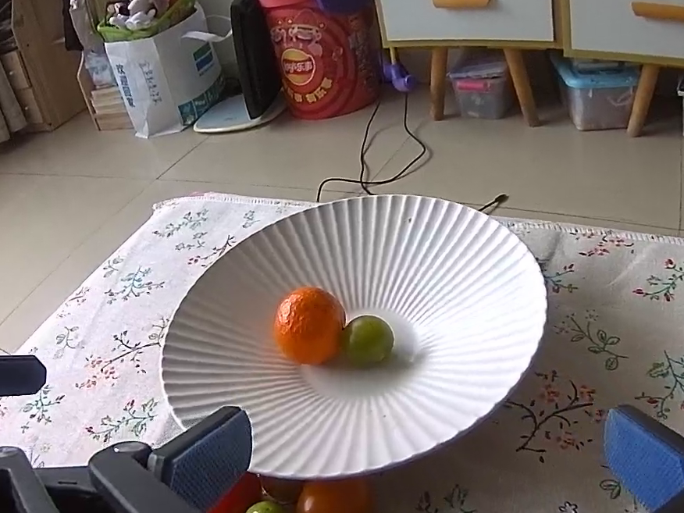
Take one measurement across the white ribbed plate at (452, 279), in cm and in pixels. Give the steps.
Real size ≈ 19.8 cm
Edges: (171, 408), (535, 263)
Size in the image = √((535 − 171)² + (408 − 263)²) = 392 px
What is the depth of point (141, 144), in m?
1.471
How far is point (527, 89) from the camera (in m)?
1.140
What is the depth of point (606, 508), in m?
0.233
